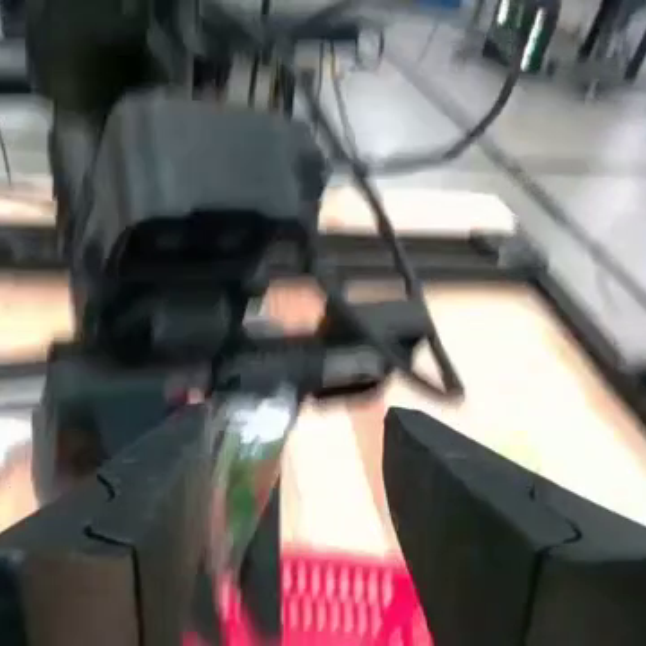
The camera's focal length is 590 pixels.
Prompt: Wrist camera view: which way, up or down, to aim the gripper at the red basket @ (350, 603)? Answer in a sentence.
Response: Per the wrist feed, pointing the jaws at the red basket needs a move down.

Prompt: left or right for the red basket
Answer in a sentence.
Response: The red basket lies to the gripper's right.

Prompt: Measured only along the gripper's pointing direction, how far away from the fingertips is the red basket? Answer in a sentence.
Response: The forward distance from the fingertips along the gripper's axis to the red basket is 11.7 centimetres.

